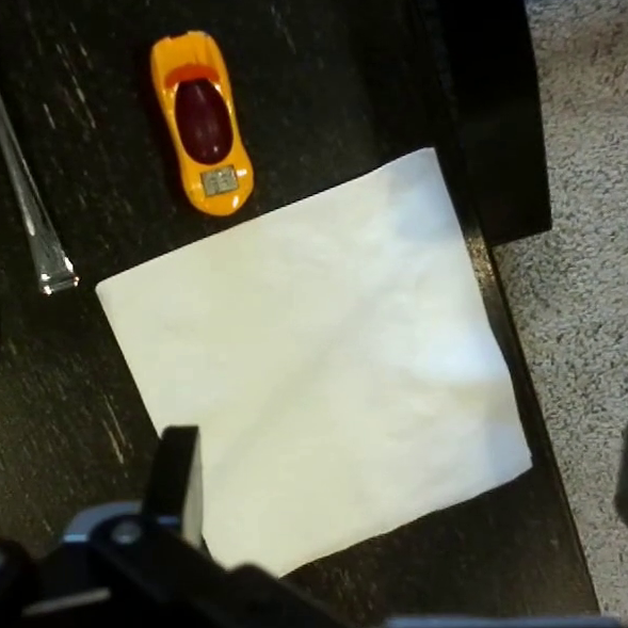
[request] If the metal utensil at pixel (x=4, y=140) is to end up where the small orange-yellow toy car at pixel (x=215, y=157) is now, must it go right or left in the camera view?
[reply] right
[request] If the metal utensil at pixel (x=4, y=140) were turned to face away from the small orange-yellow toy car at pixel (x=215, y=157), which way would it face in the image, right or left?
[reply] left
